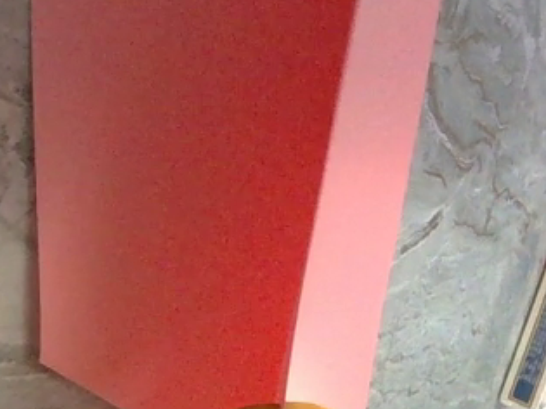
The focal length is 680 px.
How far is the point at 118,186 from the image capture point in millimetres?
80

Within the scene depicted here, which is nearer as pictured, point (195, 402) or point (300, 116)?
point (300, 116)

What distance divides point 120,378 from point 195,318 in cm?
1.7

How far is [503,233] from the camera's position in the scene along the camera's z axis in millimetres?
254

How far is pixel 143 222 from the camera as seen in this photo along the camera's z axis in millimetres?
80

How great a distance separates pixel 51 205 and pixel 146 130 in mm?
19

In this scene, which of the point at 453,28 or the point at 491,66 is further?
the point at 491,66

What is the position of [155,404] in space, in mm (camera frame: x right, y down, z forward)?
(-16, 27, 91)

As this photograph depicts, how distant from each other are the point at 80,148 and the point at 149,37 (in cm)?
1.7

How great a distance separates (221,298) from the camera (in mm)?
80

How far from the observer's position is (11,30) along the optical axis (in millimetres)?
77

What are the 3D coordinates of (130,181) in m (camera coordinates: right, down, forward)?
(-0.017, -0.003, 0.079)

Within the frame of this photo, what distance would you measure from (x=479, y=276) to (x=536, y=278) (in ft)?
0.287

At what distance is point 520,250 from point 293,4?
243 mm

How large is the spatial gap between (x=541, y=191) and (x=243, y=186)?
235mm

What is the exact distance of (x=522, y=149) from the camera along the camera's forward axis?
0.798 feet

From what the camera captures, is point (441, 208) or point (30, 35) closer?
point (30, 35)

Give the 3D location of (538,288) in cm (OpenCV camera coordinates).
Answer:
(12.6, 4.0, 32.5)

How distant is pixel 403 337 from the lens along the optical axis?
0.205 metres

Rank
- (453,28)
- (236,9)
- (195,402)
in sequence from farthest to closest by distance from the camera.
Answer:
(453,28) → (195,402) → (236,9)

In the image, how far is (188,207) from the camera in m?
0.077

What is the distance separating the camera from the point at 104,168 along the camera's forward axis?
0.080 meters

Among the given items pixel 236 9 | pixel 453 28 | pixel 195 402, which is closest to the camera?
pixel 236 9
